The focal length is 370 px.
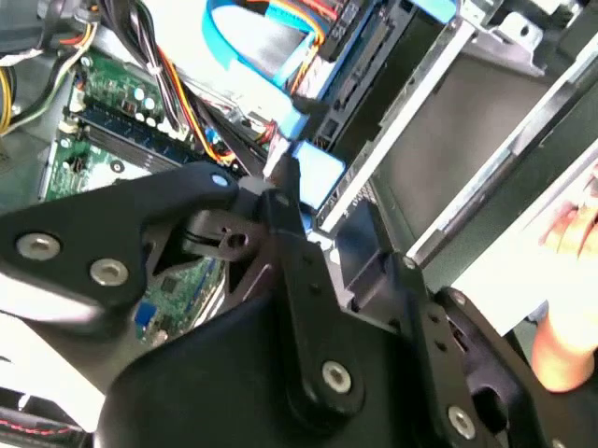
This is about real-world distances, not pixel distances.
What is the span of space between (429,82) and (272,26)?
0.170 meters

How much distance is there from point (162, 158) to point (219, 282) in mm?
110

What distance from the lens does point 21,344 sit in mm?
63

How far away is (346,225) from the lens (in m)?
0.152

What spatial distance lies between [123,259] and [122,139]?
0.242 m

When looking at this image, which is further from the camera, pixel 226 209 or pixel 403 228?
pixel 403 228

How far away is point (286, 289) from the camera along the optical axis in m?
0.077

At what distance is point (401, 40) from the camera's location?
5.72 inches

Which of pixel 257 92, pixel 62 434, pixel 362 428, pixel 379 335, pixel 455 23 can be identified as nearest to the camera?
pixel 362 428

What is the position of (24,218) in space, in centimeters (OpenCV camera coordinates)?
(-4.9, -0.1, 6.6)

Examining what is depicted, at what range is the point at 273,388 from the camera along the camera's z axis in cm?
6.3

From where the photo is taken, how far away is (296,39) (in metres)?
0.281

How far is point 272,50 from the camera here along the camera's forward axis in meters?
0.285

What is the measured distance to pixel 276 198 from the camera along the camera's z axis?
0.365ft

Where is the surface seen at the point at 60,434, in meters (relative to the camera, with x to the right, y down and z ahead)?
(-0.177, 0.158, 0.272)

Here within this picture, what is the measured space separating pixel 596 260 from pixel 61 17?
45.5cm

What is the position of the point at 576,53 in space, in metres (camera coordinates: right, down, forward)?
(0.101, -0.061, 0.132)

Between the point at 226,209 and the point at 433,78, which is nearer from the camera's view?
the point at 226,209

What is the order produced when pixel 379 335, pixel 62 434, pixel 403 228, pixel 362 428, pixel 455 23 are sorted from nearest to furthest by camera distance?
pixel 362 428 → pixel 379 335 → pixel 455 23 → pixel 403 228 → pixel 62 434

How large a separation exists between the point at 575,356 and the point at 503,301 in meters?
0.140

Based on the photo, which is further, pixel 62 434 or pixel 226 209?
pixel 62 434

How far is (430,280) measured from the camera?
179 mm

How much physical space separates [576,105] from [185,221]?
0.146 metres
